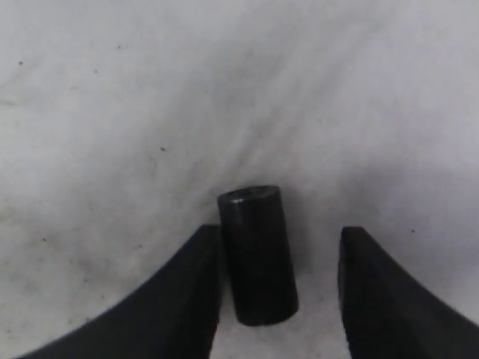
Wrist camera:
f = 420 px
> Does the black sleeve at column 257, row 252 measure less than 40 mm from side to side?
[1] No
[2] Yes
2
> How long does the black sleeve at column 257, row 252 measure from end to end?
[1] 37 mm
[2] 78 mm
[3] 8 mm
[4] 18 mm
1
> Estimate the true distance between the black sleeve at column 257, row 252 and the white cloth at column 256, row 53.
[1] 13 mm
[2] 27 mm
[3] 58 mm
3
